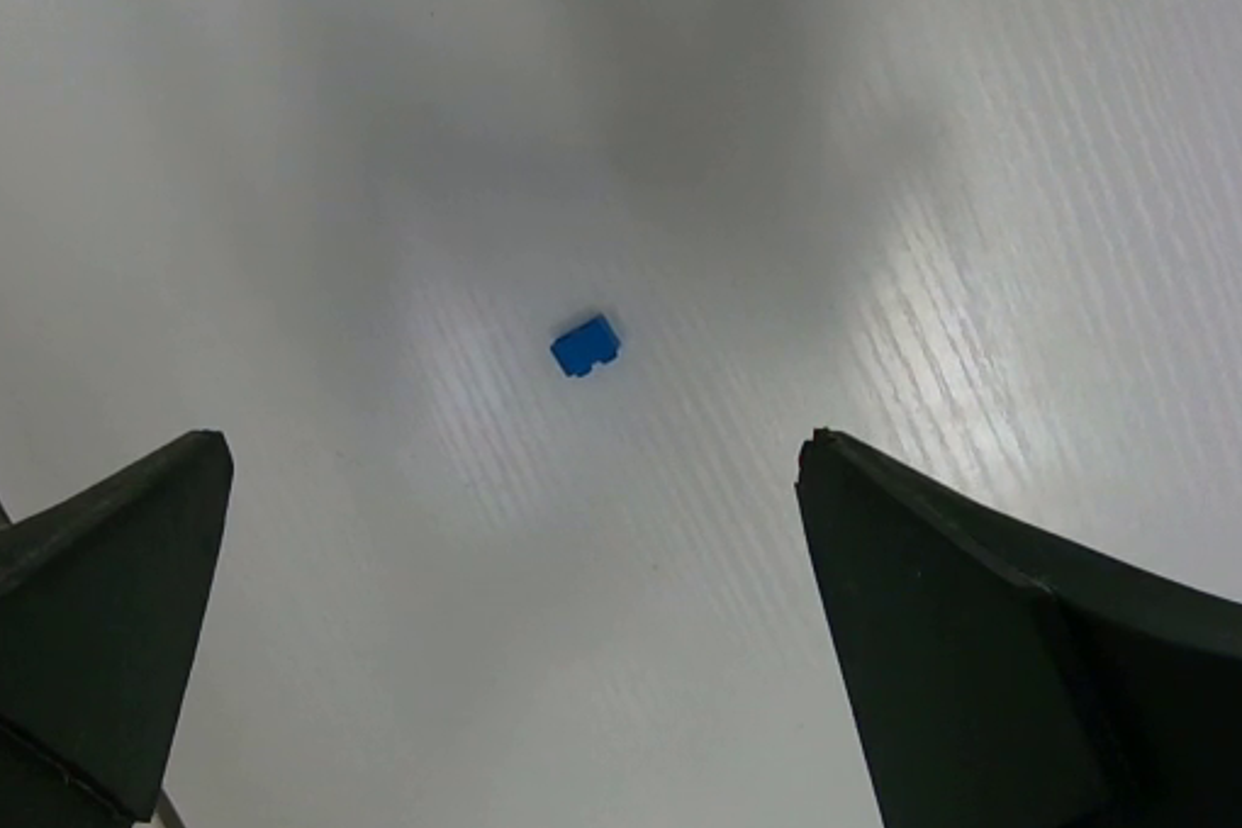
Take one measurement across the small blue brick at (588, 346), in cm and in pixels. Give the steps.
True span ≈ 1.7 cm
Edge pixels: (559, 361), (615, 333)
Apparent span = √((615 − 559)² + (361 − 333)²) = 63 px
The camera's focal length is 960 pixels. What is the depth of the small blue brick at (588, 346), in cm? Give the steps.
Distance from the camera = focal length × true span ÷ apparent span = 960 × 1.7 ÷ 63 = 25.9 cm
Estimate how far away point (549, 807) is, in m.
0.298
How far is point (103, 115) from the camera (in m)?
0.277
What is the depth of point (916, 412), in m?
0.243
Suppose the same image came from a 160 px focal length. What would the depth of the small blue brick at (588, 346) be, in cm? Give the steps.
Distance from the camera = focal length × true span ÷ apparent span = 160 × 1.7 ÷ 63 = 4.3 cm
